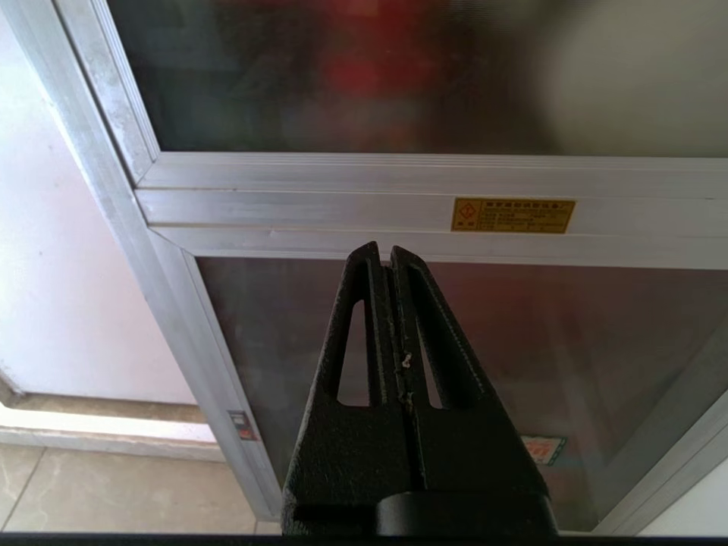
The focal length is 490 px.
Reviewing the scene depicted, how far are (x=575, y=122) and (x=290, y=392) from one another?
442mm

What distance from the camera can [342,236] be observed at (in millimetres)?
409

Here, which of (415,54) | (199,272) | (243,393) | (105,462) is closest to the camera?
(415,54)

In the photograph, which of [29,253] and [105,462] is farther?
[105,462]

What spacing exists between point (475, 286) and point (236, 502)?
94.1cm

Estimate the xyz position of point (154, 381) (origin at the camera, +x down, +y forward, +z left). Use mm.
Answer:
(237, 1054, 463)

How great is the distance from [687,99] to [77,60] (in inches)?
15.99

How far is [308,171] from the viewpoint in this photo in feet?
1.228

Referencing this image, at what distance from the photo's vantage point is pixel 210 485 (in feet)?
3.765

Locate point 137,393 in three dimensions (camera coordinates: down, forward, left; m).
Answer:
(0.276, 1.096, 0.521)

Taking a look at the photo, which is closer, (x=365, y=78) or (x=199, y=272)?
(x=365, y=78)

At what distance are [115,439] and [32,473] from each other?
0.775ft

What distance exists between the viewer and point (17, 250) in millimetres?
797

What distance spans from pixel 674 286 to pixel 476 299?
0.167 m

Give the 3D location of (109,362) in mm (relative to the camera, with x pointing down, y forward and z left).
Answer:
(188, 1012, 542)

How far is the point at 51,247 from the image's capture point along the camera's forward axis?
2.574 feet

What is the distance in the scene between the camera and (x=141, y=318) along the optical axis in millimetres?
898

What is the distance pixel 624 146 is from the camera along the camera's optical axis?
1.138 feet

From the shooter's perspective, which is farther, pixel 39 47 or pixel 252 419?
pixel 252 419

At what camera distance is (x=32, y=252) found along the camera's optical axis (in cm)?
79.7

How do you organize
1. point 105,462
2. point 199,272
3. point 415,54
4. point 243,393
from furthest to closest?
point 105,462 → point 243,393 → point 199,272 → point 415,54

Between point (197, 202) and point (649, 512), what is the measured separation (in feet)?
2.721

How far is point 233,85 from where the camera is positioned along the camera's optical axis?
333 mm
